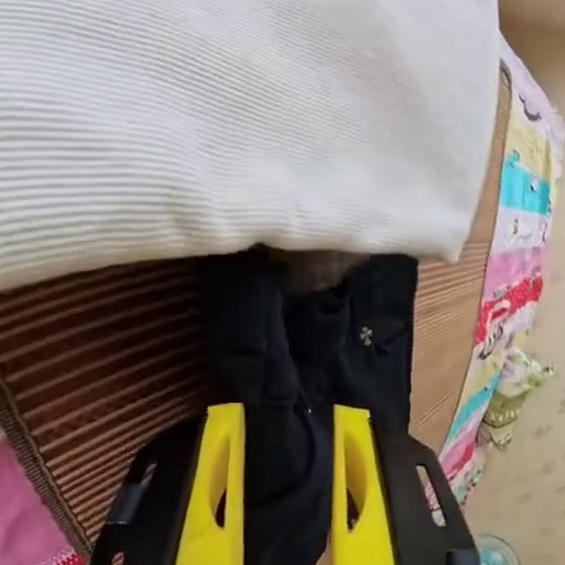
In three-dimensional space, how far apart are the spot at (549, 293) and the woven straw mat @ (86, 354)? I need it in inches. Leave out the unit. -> 56.5
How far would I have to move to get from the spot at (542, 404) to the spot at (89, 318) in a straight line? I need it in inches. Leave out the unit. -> 62.0
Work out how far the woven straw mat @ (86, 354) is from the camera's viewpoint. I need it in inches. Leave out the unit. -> 8.0
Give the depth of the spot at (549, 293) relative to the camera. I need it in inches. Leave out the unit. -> 44.5
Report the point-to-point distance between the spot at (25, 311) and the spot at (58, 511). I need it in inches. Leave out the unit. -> 5.5
